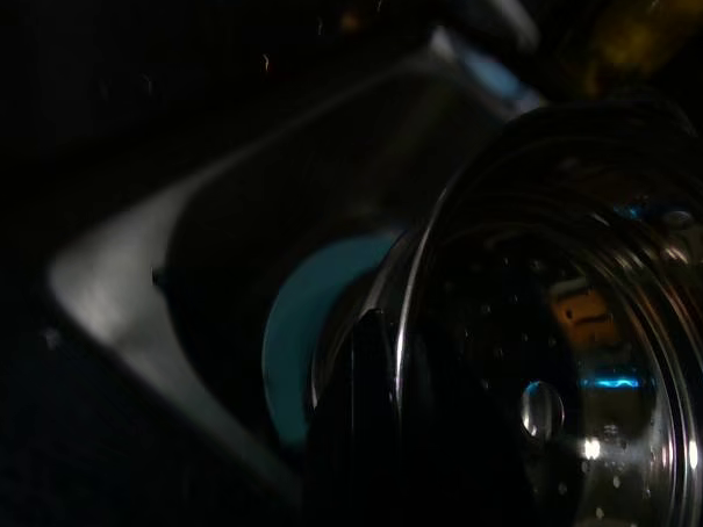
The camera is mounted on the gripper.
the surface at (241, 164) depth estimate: 23.2 cm.
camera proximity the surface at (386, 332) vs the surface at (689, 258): The surface at (386, 332).
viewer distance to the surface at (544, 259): 18.3 cm.
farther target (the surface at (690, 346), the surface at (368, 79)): The surface at (368, 79).
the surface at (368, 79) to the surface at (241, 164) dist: 13.8 cm.
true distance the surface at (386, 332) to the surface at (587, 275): 13.2 cm.
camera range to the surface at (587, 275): 18.7 cm.
